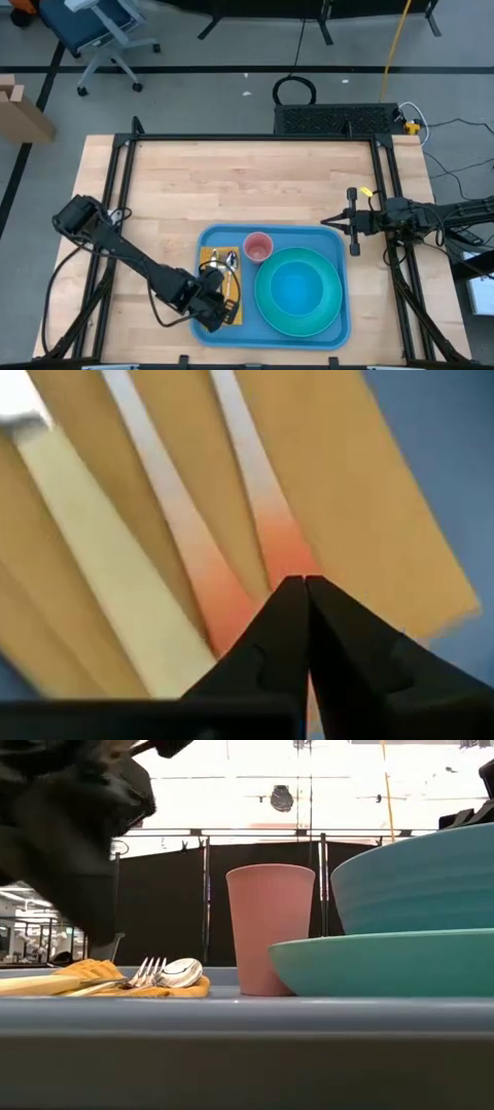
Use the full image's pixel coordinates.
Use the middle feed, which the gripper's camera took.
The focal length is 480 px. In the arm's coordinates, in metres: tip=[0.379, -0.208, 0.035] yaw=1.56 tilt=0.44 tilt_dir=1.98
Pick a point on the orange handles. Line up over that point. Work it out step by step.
Orange handles: at (275, 548)
Going straight down, the gripper lands at: (251, 559)
Gap right in the image ≈ 0.007 m
Gap up in the image ≈ 0.002 m
Image right, in the arm's axes = (cos(yaw), sin(yaw)) = (cos(1.56), sin(1.56)) = (0.011, 1.000)
Image up, in the arm's axes = (-sin(yaw), cos(yaw)) = (-1.000, 0.011)
Move = gap right × image right + gap up × image up = 0.007 × (0.011, 1.000) + 0.002 × (-1.000, 0.011) = (-0.002, 0.007) m
Goal = tip + move = (0.379, -0.208) + (-0.002, 0.007) = (0.377, -0.201) m
Distance to move = √((-0.002)² + 0.007²) = 0.007 m
Lined up before moving (within 0.02 m)? 0.007 < 0.02, so yes
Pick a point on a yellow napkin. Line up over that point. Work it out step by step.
Yellow napkin: at (355, 430)
Going straight down, the gripper lands at: (251, 559)
Gap right in the image ≈ 0.035 m
Gap up in the image ≈ 0.035 m
Image right, in the arm's axes = (cos(yaw), sin(yaw)) = (cos(1.56), sin(1.56)) = (0.011, 1.000)
Image up, in the arm's axes = (-sin(yaw), cos(yaw)) = (-1.000, 0.011)
Move = gap right × image right + gap up × image up = 0.035 × (0.011, 1.000) + 0.035 × (-1.000, 0.011) = (-0.035, 0.035) m
Goal = tip + move = (0.379, -0.208) + (-0.035, 0.035) = (0.344, -0.173) m
Distance to move = √((-0.035)² + 0.035²) = 0.049 m
Lined up before moving (within 0.02 m)? 0.049 ≥ 0.02, so no
